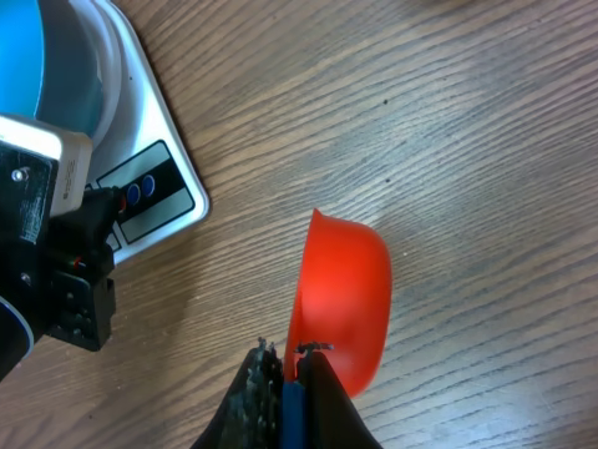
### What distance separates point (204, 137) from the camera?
From the lens, point (204, 137) is about 305 mm away.

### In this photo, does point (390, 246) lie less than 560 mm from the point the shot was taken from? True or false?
true

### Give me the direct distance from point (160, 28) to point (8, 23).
In the real scene, point (160, 28) and point (8, 23) are separated by 110 mm, point to point.

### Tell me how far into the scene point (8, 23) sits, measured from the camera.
The depth at point (8, 23) is 298 mm.

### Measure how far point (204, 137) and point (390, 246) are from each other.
A string stretched from point (204, 137) to point (390, 246) would measure 158 mm.

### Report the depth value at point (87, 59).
The depth at point (87, 59) is 253 mm.

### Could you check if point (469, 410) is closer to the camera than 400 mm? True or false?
true

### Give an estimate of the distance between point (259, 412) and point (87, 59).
The distance separating point (259, 412) and point (87, 59) is roughly 264 mm.

